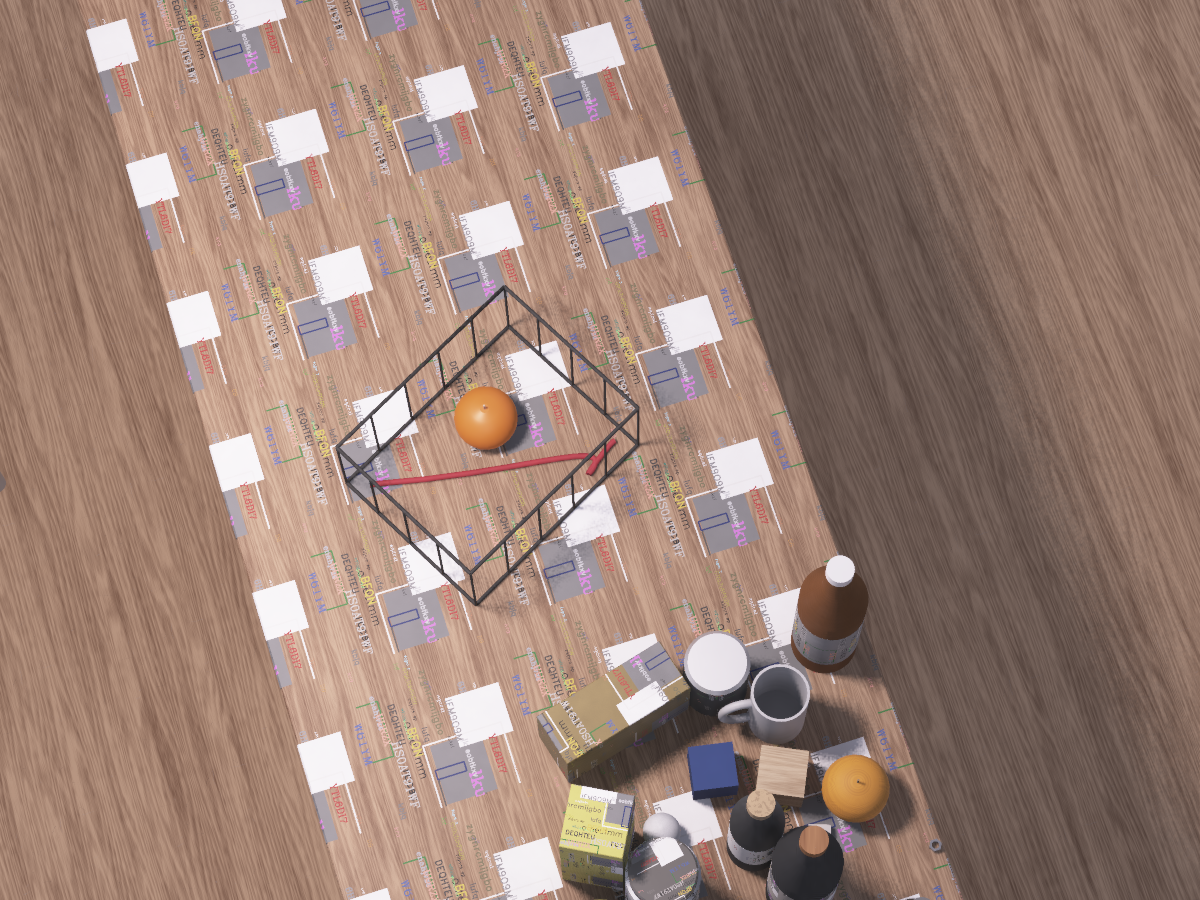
Estimate the can's real width, not how big it looks in the image.
Answer: Approximately 7 cm
